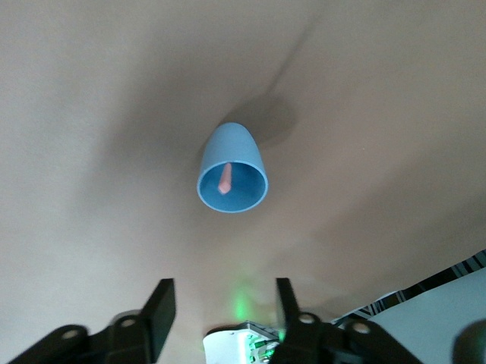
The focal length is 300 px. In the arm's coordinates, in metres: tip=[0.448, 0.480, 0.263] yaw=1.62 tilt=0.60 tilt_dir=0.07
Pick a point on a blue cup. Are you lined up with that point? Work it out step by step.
Blue cup: pixel (231, 144)
Spot straight below the gripper: (230, 93)
Error right in the picture ≈ 0.002 m
Error up in the picture ≈ -0.027 m
Picture right, in the arm's axes = (cos(yaw), sin(yaw)) = (cos(1.62), sin(1.62)) = (-0.049, 0.999)
Picture up, in the arm's axes = (-sin(yaw), cos(yaw)) = (-0.999, -0.049)
Move = error right × picture right + error up × picture up = 0.002 × (-0.049, 0.999) + (-0.027) × (-0.999, -0.049) = (0.027, 0.003) m
Target = tip + move = (0.448, 0.480) + (0.027, 0.003) = (0.475, 0.483) m
Distance to move = √(0.027² + 0.003²) = 0.027 m
Lined up (within 0.02 m)? 0.027 ≥ 0.02, so no
